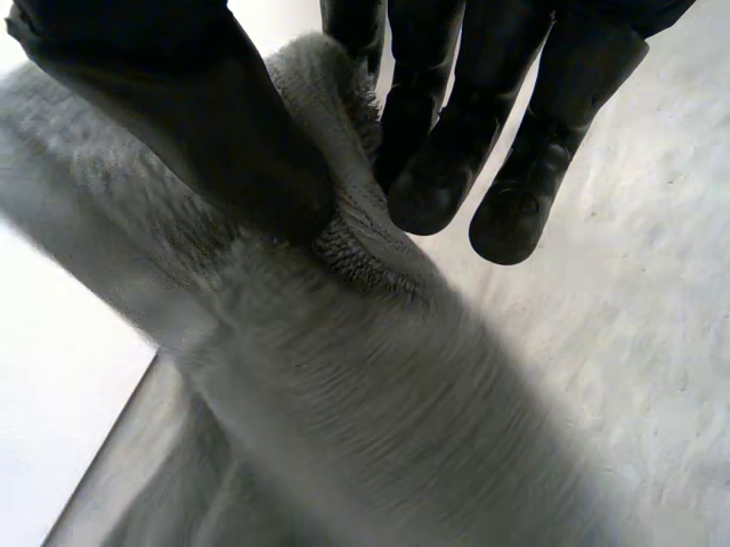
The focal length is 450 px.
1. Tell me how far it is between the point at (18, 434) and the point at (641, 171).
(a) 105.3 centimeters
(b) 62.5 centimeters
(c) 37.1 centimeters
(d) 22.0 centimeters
(a)
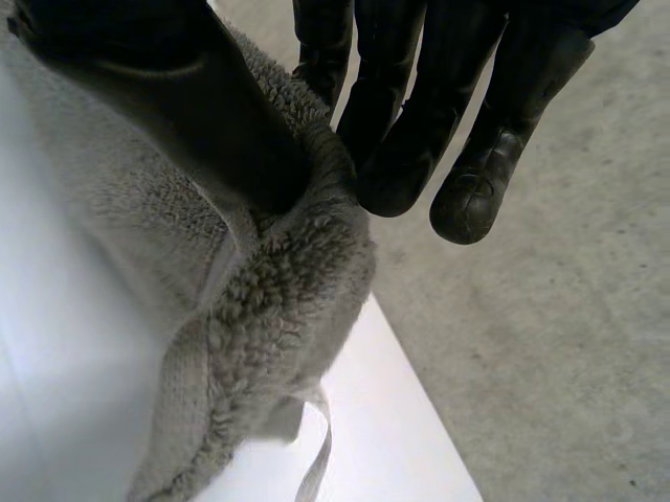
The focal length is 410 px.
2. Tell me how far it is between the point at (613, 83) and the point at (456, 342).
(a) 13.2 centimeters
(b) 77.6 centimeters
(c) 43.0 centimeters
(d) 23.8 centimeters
(c)
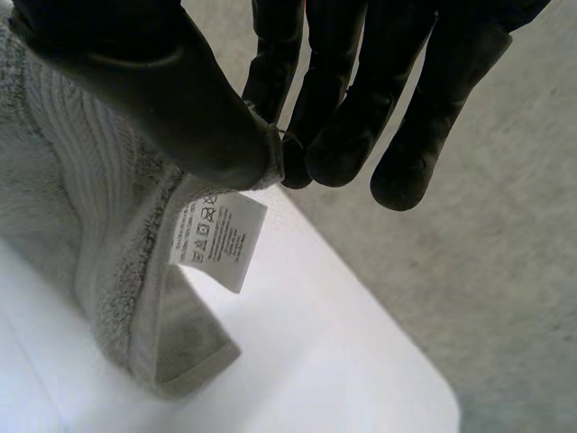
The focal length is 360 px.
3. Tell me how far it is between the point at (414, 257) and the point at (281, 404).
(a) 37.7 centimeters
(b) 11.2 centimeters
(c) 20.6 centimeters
(a)
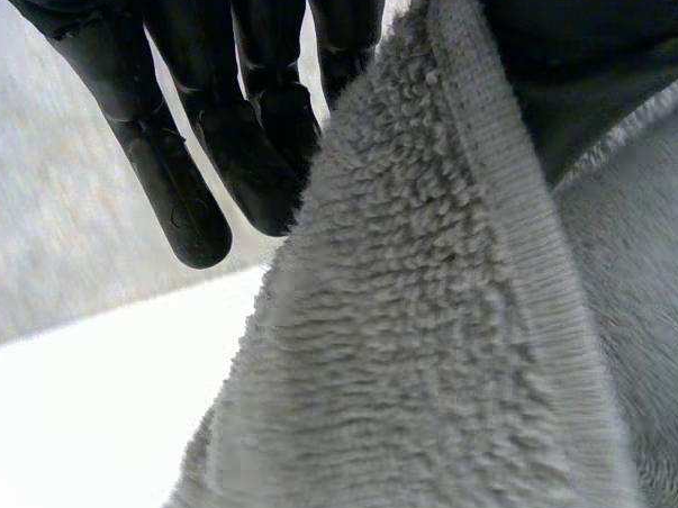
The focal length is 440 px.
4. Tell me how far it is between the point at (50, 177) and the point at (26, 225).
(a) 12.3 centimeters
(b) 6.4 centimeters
(b)
